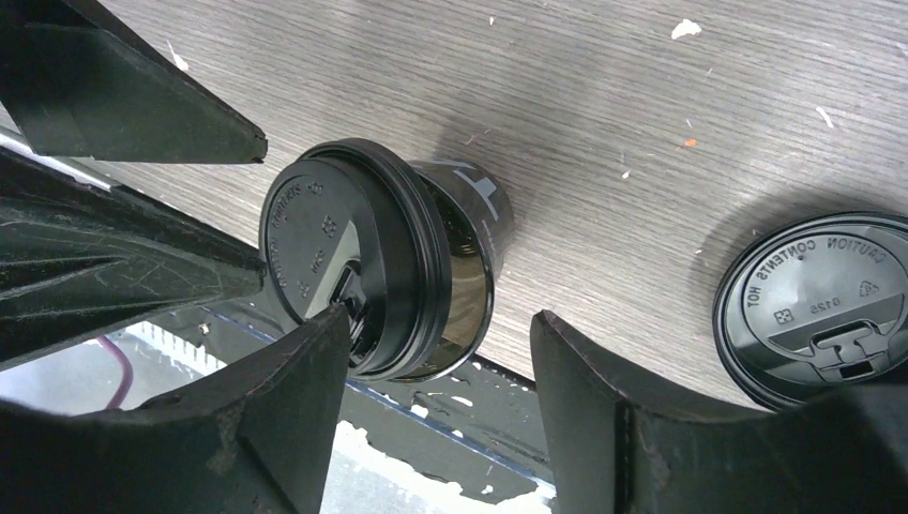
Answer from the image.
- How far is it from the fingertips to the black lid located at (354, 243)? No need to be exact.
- about 4 centimeters
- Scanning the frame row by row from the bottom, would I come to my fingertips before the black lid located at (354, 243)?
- yes
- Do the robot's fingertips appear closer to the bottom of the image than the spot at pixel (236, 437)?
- no
